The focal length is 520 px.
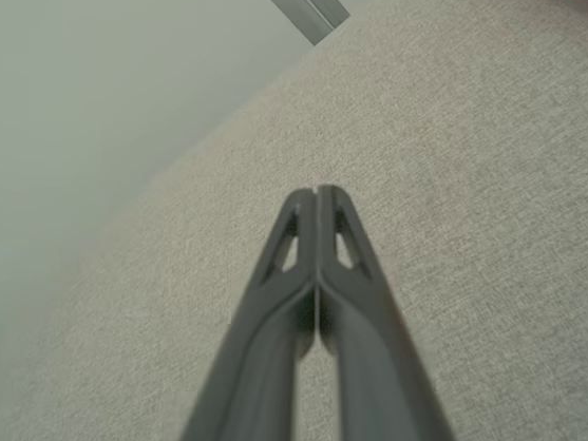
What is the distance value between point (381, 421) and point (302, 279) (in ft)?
0.082

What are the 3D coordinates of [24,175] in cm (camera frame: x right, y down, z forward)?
(-47.8, -7.9, 91.5)

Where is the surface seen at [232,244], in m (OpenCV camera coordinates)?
(-0.040, 0.015, 0.337)

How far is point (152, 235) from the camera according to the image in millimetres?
442

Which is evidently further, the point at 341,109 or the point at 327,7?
the point at 327,7

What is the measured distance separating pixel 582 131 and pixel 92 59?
0.747 metres

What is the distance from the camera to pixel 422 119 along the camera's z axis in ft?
0.902

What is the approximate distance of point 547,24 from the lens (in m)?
0.249

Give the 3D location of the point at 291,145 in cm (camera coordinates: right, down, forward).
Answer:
(-0.2, -5.2, 35.7)

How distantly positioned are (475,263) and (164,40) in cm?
68.1

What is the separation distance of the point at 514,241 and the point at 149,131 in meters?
0.760

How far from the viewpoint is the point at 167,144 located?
34.79 inches

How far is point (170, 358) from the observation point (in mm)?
319

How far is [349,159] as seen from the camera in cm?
29.9

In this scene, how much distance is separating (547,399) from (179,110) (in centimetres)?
76.3

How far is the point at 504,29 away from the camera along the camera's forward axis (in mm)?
270

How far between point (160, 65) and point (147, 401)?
1.979 ft

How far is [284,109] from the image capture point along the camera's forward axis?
0.403m

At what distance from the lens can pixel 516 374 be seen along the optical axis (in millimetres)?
180

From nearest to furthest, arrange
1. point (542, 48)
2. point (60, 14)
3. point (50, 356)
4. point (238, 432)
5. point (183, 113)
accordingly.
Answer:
point (238, 432)
point (542, 48)
point (50, 356)
point (60, 14)
point (183, 113)

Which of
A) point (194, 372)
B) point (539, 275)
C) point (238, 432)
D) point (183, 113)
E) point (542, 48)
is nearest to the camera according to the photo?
point (238, 432)

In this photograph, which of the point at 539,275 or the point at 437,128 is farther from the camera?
the point at 437,128

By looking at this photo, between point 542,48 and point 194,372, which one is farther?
point 194,372
